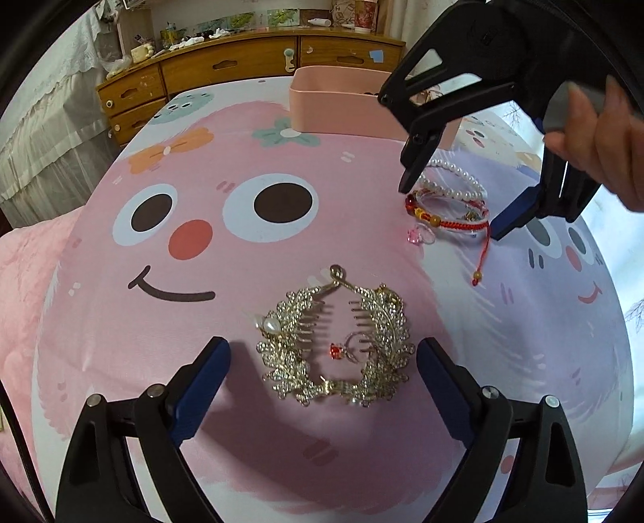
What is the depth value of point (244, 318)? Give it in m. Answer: 0.128 meters.
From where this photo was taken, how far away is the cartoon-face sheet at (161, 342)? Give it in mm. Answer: 117 millimeters.
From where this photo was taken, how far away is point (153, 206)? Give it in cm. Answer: 16.9 centimeters.
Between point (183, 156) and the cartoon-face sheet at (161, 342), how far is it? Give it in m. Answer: 0.187 meters.
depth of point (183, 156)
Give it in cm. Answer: 20.4 centimeters.
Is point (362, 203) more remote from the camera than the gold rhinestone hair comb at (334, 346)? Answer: Yes.
